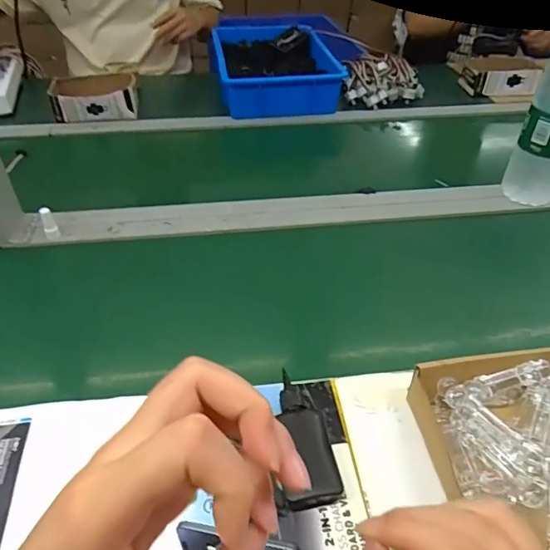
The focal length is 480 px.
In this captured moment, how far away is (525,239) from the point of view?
88.7cm

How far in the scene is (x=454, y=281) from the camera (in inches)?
39.54

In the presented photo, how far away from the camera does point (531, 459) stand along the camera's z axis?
424mm

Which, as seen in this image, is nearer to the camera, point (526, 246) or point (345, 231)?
point (526, 246)

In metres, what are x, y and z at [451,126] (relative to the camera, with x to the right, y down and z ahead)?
(0.518, -0.436, 1.402)

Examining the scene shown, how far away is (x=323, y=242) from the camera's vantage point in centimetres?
101.6

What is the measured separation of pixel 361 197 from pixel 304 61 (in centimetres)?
63.0

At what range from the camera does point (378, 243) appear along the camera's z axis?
1.007 metres

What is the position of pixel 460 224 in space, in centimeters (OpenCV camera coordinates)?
(35.7, -9.7, 91.9)

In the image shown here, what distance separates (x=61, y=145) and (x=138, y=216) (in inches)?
14.22

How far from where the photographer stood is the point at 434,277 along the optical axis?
3.320 feet

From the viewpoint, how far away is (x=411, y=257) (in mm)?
1001

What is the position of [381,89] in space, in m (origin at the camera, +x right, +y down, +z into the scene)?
(0.254, -0.442, 1.136)

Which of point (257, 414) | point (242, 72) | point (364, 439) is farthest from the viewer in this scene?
point (242, 72)

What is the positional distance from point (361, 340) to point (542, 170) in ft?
1.625

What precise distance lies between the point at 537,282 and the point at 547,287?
0.022 metres

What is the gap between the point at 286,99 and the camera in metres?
1.063

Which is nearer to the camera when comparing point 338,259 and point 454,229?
point 454,229

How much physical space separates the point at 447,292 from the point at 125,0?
3.776 feet

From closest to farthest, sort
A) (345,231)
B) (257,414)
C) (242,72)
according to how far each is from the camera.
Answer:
1. (257,414)
2. (345,231)
3. (242,72)

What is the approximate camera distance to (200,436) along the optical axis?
5.57 inches

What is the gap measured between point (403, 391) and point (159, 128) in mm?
745

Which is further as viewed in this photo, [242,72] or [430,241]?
[242,72]
